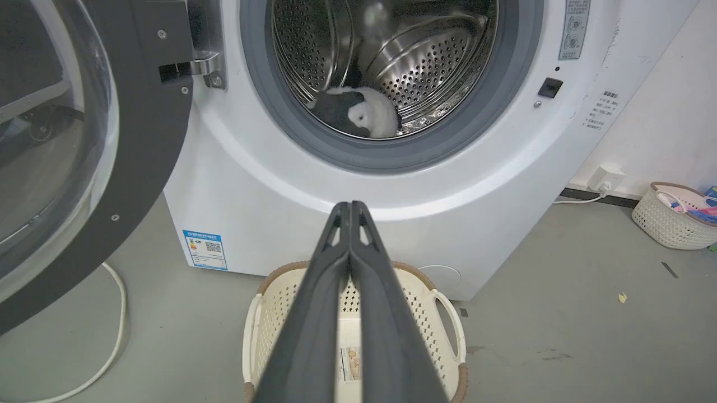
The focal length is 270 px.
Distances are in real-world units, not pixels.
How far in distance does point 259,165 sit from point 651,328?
104.8 centimetres

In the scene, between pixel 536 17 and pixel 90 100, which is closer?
pixel 90 100

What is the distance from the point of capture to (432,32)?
653mm

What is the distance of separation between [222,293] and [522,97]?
2.018 ft

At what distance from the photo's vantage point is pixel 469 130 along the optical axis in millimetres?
383

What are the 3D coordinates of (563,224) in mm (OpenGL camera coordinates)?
(717, -39, -958)

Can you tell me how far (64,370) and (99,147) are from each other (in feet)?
1.468

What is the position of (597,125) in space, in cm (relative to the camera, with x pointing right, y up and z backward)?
(31.2, 11.5, -35.2)

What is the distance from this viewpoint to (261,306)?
403 millimetres

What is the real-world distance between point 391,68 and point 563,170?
478 mm

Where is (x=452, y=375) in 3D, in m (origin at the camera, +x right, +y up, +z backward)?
(0.137, -0.238, -0.398)

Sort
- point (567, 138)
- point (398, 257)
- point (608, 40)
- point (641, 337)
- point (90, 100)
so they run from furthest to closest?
point (641, 337), point (398, 257), point (567, 138), point (608, 40), point (90, 100)

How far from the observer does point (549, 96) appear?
35.0cm

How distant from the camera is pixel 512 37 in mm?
316

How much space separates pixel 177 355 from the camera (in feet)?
1.493

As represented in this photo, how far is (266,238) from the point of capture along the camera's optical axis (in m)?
0.500

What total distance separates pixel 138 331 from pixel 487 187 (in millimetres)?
638

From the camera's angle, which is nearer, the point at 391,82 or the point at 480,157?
the point at 480,157

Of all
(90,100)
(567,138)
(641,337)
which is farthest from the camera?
(641,337)

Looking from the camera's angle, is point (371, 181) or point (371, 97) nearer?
point (371, 181)

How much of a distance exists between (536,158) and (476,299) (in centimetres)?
40.7

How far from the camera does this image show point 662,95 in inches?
33.42

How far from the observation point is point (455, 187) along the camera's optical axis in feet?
1.434
